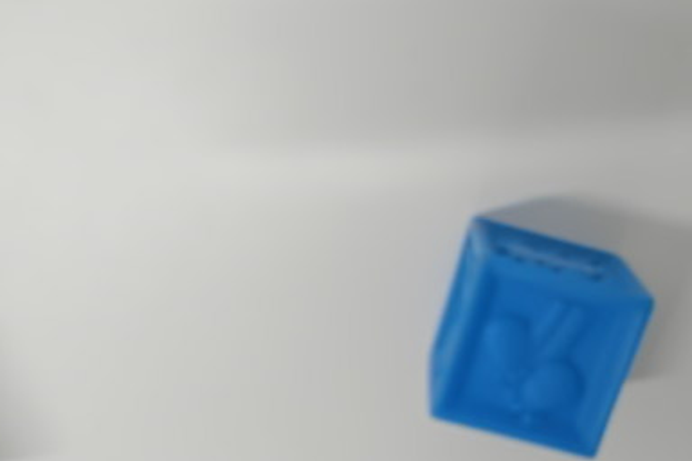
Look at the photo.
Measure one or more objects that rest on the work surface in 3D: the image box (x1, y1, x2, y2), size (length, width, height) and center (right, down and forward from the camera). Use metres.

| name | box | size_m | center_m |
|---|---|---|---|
| blue cube block | [431, 218, 654, 457] | [0.056, 0.056, 0.051] | [0.059, 0.030, 0.288] |

